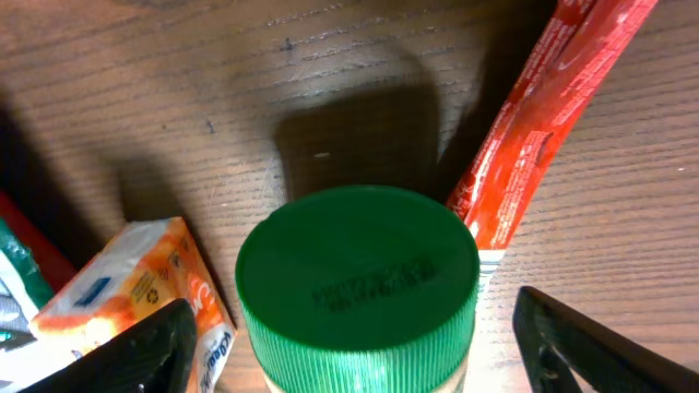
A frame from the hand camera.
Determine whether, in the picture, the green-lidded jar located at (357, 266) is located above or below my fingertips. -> above
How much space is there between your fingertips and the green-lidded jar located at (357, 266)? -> roughly 1.8 cm
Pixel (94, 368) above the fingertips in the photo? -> no
